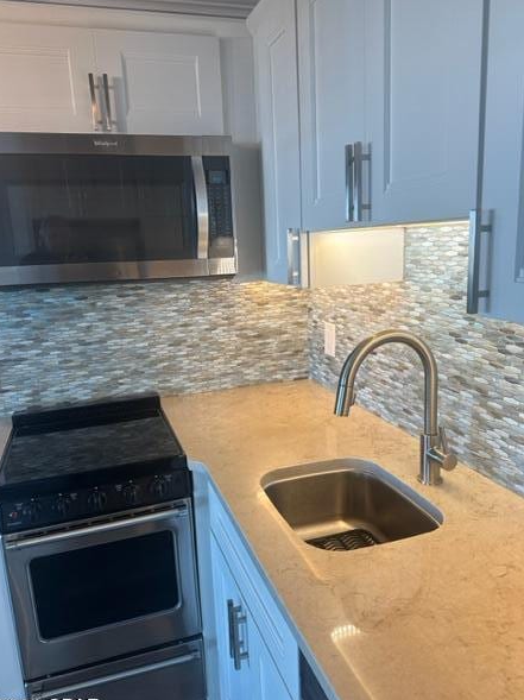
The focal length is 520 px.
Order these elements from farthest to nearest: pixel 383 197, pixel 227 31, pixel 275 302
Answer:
1. pixel 275 302
2. pixel 227 31
3. pixel 383 197

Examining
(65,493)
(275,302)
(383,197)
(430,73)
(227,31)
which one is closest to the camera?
(430,73)

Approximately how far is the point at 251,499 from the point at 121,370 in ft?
3.44

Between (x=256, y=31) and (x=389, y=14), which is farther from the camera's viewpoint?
(x=256, y=31)

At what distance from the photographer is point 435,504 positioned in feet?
3.98

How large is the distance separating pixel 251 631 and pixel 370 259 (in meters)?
1.04

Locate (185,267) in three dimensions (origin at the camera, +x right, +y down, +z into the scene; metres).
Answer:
(-0.26, -0.28, 1.79)

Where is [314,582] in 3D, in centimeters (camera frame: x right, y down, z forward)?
(10, 43, 96)

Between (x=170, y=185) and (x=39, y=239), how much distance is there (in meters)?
0.45

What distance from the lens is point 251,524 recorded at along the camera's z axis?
1.18 meters

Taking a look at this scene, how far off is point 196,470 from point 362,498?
503mm

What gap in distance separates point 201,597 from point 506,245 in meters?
1.46

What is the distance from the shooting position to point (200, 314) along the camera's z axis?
86.3 inches

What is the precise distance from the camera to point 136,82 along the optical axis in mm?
1723

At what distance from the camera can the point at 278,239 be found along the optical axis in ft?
5.85

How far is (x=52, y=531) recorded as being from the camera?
153 cm

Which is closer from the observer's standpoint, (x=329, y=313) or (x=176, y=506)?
(x=176, y=506)

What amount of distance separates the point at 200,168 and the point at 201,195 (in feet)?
0.29

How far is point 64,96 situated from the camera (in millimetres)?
1658

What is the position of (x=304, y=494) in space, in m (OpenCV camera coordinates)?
(0.12, 0.41, 1.49)

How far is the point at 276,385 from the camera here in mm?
2324

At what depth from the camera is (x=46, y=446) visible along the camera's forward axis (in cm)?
181

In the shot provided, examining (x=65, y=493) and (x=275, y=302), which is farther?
(x=275, y=302)
